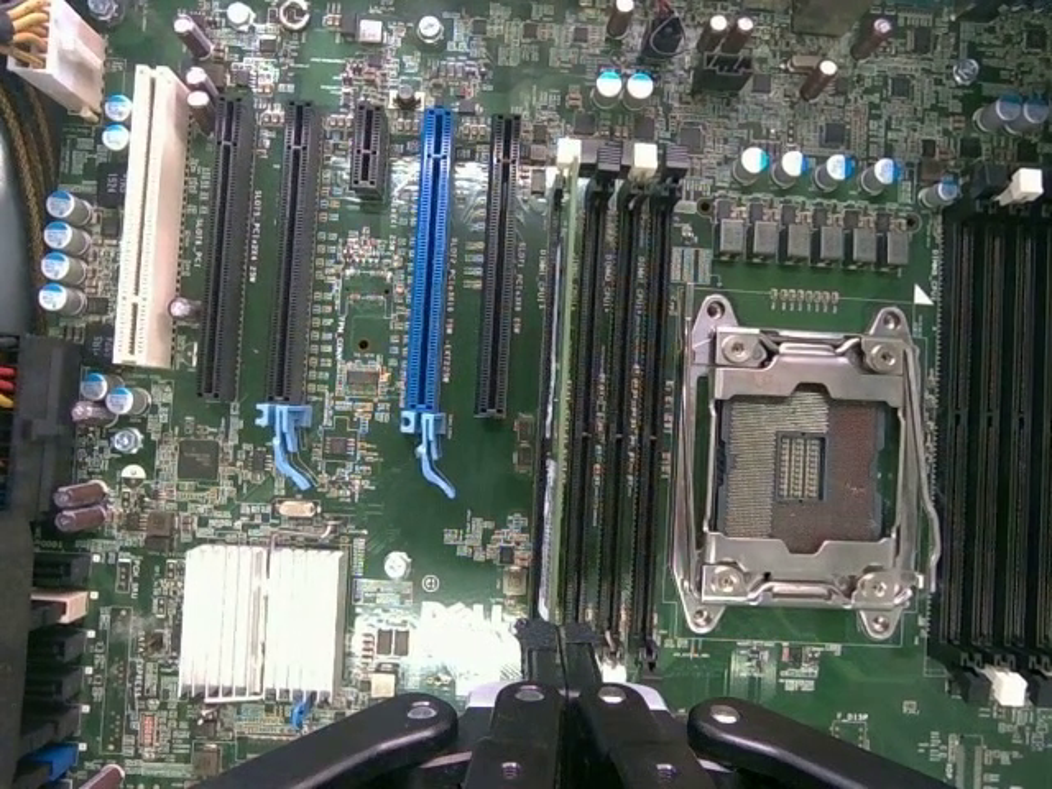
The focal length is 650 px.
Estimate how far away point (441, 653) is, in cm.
19.6
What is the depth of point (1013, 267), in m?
0.203
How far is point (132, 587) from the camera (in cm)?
19.4
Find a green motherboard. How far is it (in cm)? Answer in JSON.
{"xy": [444, 567], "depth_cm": 19.7}
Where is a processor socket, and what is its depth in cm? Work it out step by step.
Location: (801, 510)
Opposite edges: (798, 606), (808, 333)
Size in the image = sqrt((808 - 798)^2 + (606 - 333)^2) = 273 px
True size: about 8.4 cm
Distance = focal length * true size / size in the image = 650 * 8.4 / 273 = 20.0 cm
